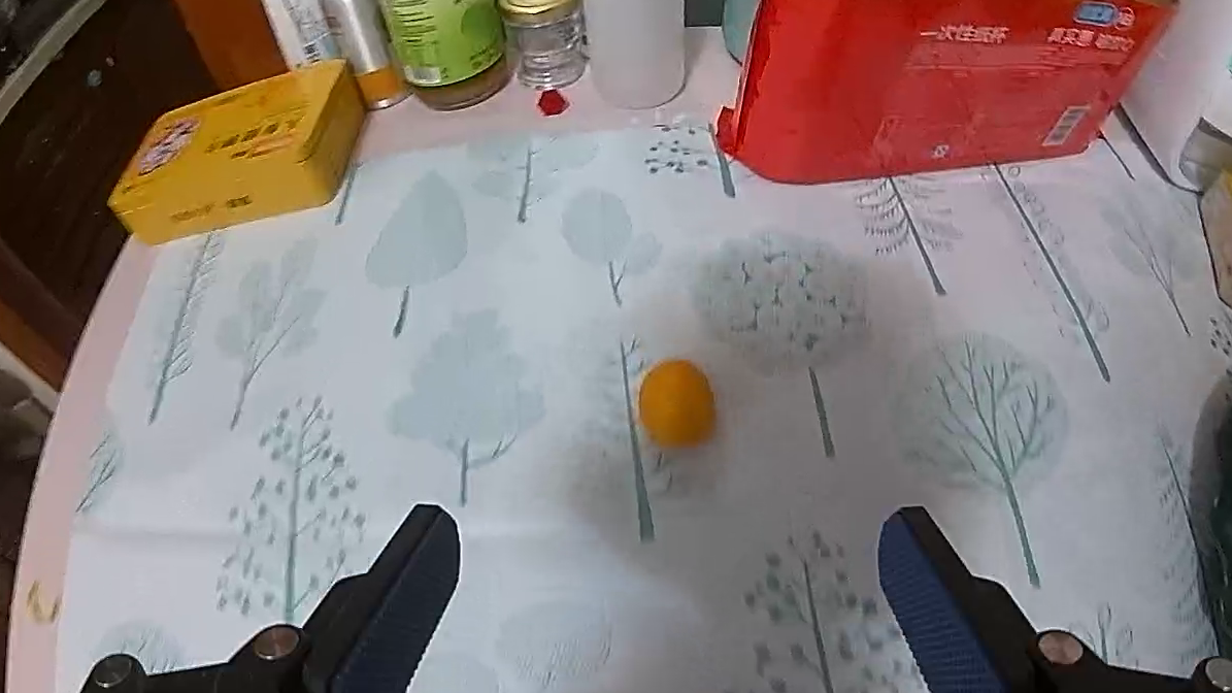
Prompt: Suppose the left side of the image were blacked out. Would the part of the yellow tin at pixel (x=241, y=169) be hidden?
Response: yes

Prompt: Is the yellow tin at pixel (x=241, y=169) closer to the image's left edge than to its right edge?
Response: yes

